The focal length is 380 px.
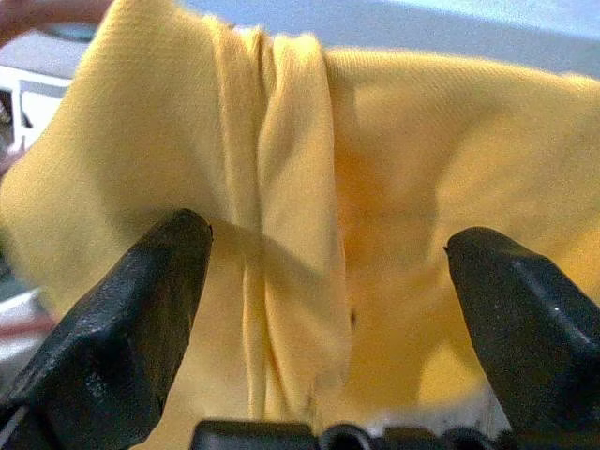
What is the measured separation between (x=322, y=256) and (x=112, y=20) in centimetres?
6.9

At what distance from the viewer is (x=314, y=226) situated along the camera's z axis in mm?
95

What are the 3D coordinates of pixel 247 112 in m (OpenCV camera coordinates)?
(-0.012, -0.025, 0.085)

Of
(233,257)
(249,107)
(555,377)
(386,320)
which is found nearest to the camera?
(555,377)

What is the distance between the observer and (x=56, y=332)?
6.0 centimetres

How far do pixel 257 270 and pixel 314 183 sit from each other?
0.104 feet

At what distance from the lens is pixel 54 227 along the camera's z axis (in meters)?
0.094

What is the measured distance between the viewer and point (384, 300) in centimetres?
12.5

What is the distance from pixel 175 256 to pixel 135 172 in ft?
0.083

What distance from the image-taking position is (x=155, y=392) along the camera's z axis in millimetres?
69

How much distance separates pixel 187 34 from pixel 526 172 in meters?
0.095

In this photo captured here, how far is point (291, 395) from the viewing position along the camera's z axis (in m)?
0.124

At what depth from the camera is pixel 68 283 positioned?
0.100 m

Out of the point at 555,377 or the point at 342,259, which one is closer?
the point at 555,377

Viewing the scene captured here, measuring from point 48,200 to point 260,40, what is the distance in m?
0.062

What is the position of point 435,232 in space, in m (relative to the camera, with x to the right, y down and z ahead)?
(0.041, 0.003, 0.115)

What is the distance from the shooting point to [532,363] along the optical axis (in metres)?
0.069

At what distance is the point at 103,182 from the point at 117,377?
4.6 cm

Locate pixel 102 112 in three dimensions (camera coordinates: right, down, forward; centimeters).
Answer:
(-4.1, -2.3, 7.9)

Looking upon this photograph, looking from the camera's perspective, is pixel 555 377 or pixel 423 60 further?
pixel 423 60

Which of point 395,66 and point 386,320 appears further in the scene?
point 386,320

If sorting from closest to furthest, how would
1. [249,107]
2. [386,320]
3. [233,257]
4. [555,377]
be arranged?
[555,377], [249,107], [233,257], [386,320]

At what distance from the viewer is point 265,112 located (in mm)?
86
